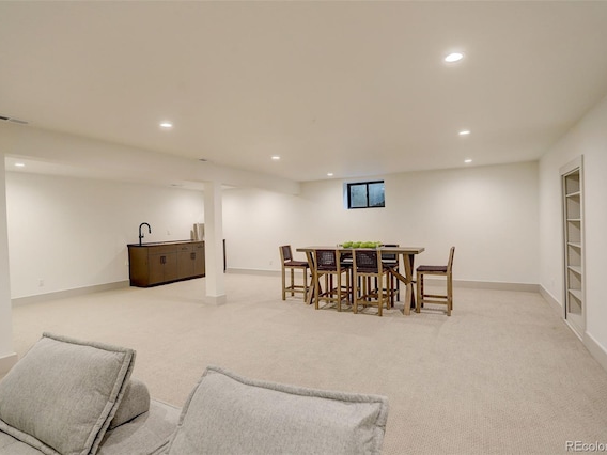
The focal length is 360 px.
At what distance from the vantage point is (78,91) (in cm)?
262

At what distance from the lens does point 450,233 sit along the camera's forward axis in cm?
704

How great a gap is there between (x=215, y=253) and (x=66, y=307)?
8.34ft

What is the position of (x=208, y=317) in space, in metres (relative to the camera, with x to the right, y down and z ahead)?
(-1.32, 1.25, 4.89)

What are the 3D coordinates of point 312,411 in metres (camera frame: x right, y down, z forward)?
(0.02, 0.50, 0.96)

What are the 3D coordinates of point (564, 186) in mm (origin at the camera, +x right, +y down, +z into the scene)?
(3198, -504, 4466)

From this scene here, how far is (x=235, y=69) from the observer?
2381 mm

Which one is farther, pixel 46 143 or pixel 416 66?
pixel 46 143

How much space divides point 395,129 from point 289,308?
3.00m

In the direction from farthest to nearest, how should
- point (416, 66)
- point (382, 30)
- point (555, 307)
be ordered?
point (555, 307), point (416, 66), point (382, 30)

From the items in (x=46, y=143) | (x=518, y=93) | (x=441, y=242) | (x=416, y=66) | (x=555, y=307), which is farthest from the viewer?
(x=441, y=242)

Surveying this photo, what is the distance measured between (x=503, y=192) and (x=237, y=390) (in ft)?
22.3

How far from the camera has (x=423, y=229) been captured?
7.27 metres

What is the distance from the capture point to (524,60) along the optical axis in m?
2.34

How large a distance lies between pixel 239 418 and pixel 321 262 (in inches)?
178

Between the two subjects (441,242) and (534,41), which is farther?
(441,242)

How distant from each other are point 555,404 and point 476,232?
4743 mm

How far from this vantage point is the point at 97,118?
10.6ft

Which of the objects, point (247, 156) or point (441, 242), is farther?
point (441, 242)

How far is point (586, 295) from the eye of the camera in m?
3.54

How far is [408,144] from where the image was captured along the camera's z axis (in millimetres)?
4777

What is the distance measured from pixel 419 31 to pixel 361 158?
12.3ft

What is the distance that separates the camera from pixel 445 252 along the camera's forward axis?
7098 millimetres
